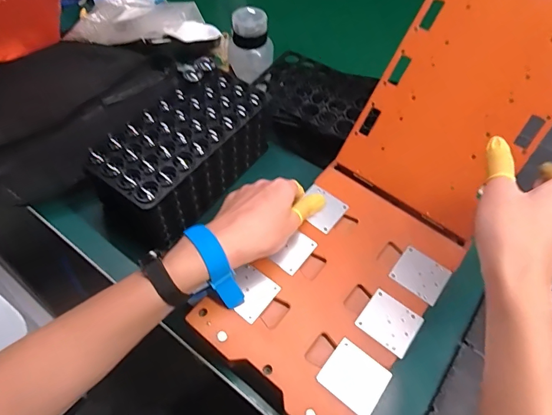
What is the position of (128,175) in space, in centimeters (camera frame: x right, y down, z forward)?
(-14.2, -3.1, 38.9)

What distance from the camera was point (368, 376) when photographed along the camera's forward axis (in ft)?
1.152

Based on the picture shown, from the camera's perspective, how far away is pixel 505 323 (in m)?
0.266

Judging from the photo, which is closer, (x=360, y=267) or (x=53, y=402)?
(x=53, y=402)

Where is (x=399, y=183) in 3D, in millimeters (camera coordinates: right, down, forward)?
(131, -25, 437)

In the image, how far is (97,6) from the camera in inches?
25.57

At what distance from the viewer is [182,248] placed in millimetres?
353

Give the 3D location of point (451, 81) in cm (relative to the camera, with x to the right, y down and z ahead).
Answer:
(17.4, -12.4, 40.2)

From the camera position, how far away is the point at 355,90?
1.643ft

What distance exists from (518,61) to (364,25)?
0.607 m

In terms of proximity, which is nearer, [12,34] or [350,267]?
[350,267]

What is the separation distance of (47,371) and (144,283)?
0.092 m

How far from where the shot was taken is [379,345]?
36.7 cm

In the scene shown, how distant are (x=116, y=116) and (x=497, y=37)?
1.405ft

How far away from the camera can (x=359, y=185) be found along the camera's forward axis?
1.506 ft

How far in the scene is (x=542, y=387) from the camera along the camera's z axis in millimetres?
243

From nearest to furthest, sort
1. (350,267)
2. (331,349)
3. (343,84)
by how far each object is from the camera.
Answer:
1. (331,349)
2. (350,267)
3. (343,84)

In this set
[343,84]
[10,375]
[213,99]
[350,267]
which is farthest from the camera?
[343,84]

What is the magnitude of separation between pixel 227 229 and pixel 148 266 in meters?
0.072

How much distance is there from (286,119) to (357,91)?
98mm

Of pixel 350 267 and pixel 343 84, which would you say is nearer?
pixel 350 267

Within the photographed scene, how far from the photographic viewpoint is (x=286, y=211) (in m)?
0.395

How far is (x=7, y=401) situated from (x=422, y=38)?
1.563ft
